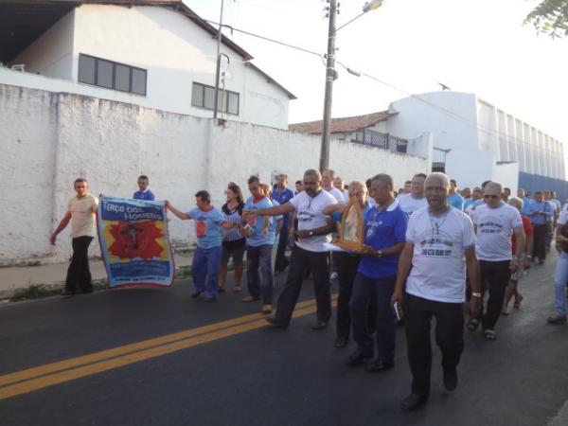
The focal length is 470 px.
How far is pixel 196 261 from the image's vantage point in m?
6.91

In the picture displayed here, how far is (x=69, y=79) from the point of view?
53.5 feet

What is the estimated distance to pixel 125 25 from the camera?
1803cm

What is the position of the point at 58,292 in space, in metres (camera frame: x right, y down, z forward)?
(-3.56, 1.25, 7.36)

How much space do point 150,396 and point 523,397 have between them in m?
3.10

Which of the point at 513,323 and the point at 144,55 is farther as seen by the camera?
the point at 144,55

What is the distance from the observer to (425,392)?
3.71 m

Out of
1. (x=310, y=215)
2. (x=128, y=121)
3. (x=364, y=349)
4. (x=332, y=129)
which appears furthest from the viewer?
(x=332, y=129)

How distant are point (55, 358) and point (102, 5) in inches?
638

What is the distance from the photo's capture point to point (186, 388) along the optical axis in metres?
3.85

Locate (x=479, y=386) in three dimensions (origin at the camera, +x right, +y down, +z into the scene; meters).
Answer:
(1.73, 1.53, 4.12)

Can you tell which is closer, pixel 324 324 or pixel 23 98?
pixel 324 324

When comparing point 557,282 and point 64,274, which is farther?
point 64,274

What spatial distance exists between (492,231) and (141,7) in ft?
57.2

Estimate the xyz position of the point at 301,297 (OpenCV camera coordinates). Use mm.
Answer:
(266, 1286, 7082)

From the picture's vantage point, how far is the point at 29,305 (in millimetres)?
6527

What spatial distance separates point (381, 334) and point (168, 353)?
2079 millimetres

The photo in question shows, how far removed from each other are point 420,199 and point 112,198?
15.3ft

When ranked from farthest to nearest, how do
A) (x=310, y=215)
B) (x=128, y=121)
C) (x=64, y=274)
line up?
(x=128, y=121) → (x=64, y=274) → (x=310, y=215)

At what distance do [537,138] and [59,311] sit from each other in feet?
139

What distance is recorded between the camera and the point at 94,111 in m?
9.88

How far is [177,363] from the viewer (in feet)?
14.3

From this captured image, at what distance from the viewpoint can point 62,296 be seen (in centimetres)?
698
